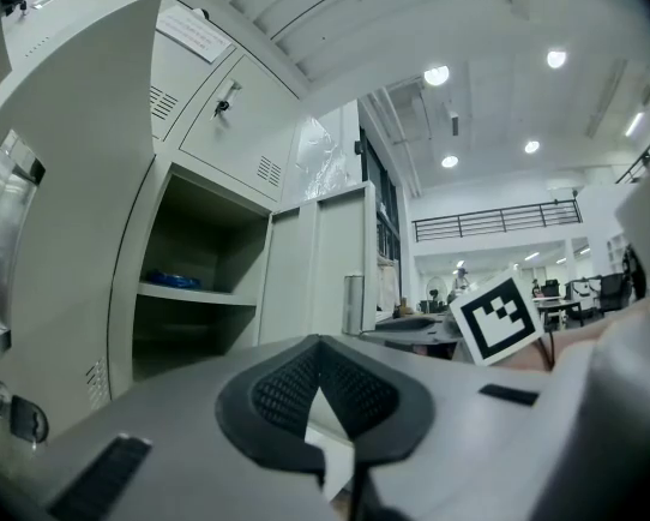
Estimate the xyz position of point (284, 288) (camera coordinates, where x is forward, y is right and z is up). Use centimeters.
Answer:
(35.5, -8.0, -5.7)

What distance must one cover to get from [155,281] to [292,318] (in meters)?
0.360

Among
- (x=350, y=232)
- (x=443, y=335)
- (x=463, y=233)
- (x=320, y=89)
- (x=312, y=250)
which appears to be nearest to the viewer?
(x=443, y=335)

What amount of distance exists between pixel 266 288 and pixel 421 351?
1.055 ft

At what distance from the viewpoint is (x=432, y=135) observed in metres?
3.866

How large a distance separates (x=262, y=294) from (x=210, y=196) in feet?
0.805

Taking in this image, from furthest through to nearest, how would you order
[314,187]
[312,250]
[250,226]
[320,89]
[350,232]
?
[320,89] → [314,187] → [250,226] → [312,250] → [350,232]

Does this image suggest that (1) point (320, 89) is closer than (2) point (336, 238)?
No

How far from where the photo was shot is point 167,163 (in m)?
0.220

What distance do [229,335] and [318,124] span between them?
37.29 inches

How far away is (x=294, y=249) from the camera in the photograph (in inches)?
14.19

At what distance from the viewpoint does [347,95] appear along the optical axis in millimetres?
1084

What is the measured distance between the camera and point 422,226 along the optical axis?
5.657m

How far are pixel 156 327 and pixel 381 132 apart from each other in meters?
4.984

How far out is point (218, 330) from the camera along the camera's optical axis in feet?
1.895

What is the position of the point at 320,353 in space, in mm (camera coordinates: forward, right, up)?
(103, -2, -56)

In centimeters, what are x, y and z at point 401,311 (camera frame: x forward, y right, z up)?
(364.1, 160.0, -108.5)

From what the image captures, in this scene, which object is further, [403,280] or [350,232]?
[403,280]

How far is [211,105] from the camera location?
0.888 feet

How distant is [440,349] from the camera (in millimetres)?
159

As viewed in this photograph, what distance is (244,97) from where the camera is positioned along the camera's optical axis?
0.335 meters

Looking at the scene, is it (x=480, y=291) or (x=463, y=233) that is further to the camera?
(x=463, y=233)

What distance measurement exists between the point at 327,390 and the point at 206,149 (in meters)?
0.416
